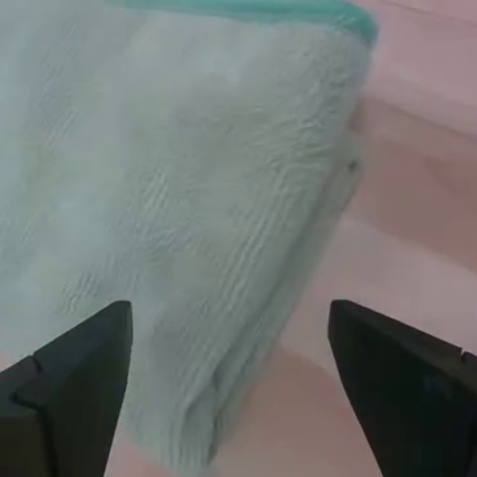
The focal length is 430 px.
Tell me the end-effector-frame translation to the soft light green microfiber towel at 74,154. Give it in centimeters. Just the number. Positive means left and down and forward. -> +5.4, -2.9, +6.6
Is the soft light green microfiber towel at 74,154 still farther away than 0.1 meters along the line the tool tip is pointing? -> No.
